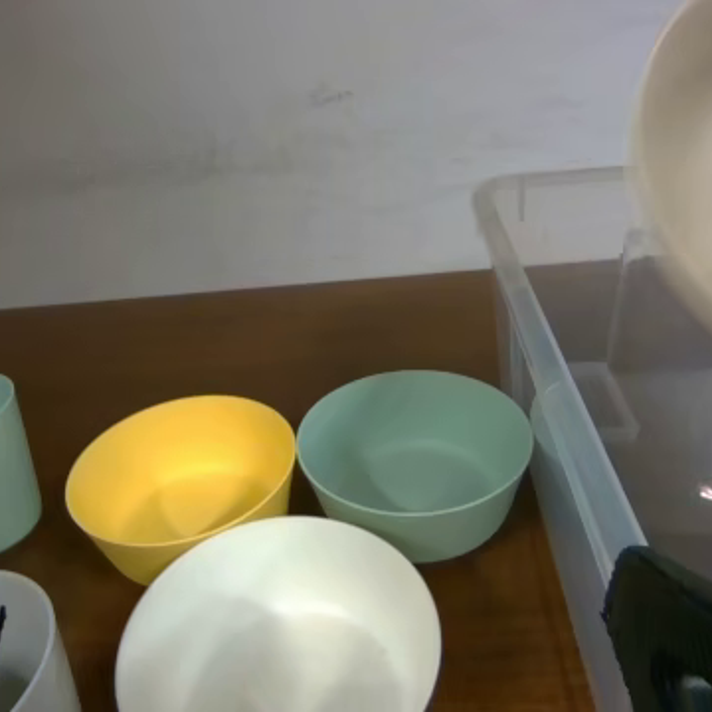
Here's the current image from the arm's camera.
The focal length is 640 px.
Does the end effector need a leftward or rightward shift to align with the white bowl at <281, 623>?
Left
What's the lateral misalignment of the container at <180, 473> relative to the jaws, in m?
Left: 0.078 meters
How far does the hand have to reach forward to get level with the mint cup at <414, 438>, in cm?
25.6 centimeters
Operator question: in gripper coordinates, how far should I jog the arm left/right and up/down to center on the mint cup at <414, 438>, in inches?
Right: 2.5 inches, down: 5.6 inches
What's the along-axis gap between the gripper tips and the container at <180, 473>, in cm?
24.7 centimeters
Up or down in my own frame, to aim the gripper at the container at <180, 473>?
Down
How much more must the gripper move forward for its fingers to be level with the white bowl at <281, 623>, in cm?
13.2 centimeters
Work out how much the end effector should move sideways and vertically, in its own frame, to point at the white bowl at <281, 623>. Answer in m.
Left: 0.012 meters, down: 0.158 meters
